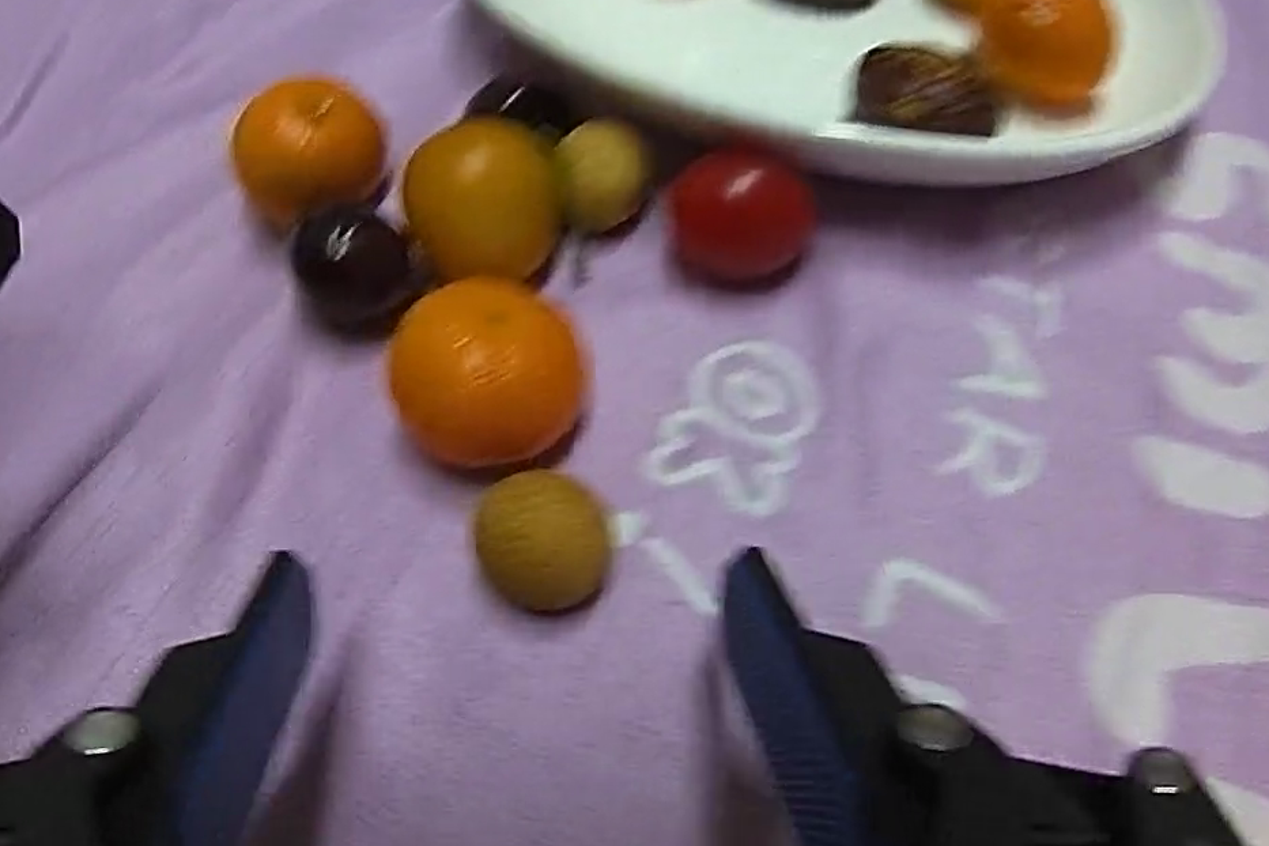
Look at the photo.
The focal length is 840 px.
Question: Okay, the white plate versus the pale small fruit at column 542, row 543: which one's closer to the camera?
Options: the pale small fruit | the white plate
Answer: the pale small fruit

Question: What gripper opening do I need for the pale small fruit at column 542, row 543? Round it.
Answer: 1 inch

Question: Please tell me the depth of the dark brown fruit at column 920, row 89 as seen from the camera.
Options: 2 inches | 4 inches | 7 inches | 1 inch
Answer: 7 inches

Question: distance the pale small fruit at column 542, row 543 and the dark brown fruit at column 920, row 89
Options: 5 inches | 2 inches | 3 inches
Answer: 5 inches

